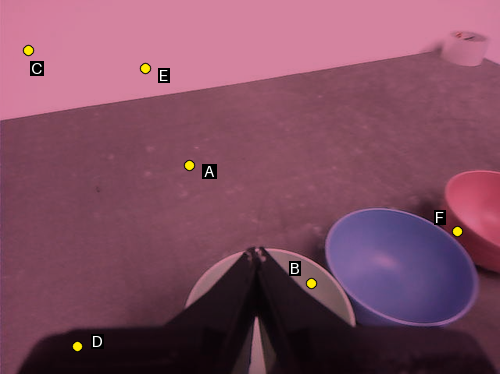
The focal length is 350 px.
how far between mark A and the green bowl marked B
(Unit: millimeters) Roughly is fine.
325mm
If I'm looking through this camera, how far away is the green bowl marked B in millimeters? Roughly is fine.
356mm
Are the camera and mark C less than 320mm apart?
No
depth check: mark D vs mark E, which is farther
Mark E
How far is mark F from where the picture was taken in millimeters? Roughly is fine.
431mm
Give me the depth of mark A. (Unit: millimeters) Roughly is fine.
598mm
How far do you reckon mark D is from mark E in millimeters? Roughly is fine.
764mm
